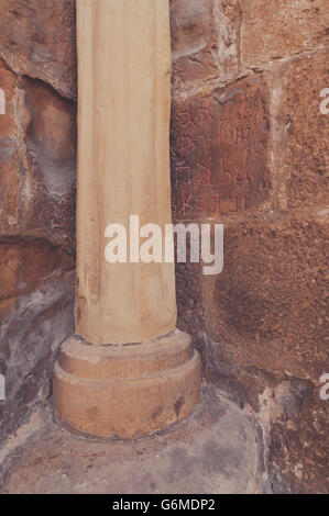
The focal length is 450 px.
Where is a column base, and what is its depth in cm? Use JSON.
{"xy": [125, 385], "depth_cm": 91.8}
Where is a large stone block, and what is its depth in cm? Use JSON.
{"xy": [220, 152], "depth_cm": 109.6}
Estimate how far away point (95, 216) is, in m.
0.976
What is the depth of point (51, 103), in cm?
104.3
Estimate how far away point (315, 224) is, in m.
0.977
